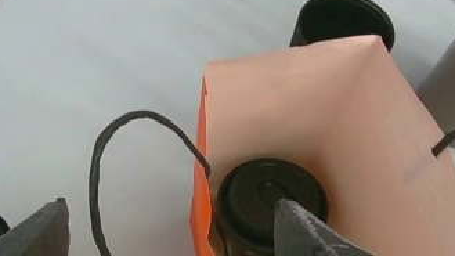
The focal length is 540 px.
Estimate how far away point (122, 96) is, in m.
0.62
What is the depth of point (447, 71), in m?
0.56
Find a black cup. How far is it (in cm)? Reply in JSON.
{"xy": [332, 14], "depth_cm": 52.7}
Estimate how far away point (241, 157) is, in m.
0.44
